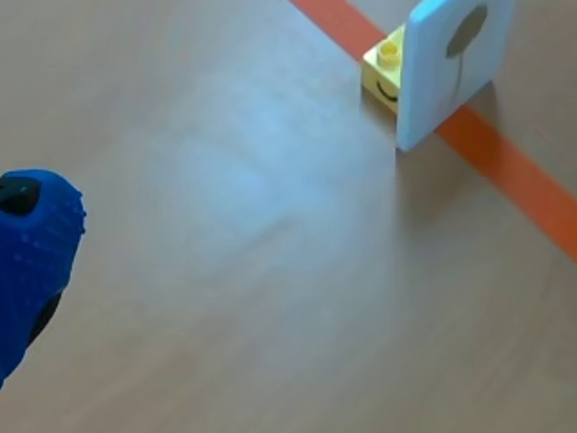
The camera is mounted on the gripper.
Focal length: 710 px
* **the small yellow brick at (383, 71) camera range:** 0.273 m
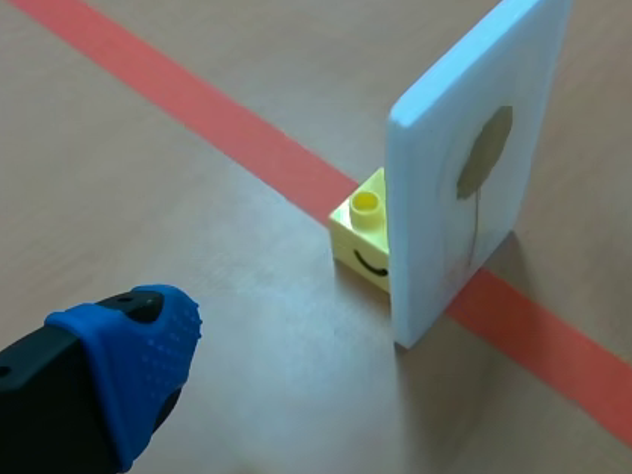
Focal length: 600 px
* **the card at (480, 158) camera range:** 0.120 m
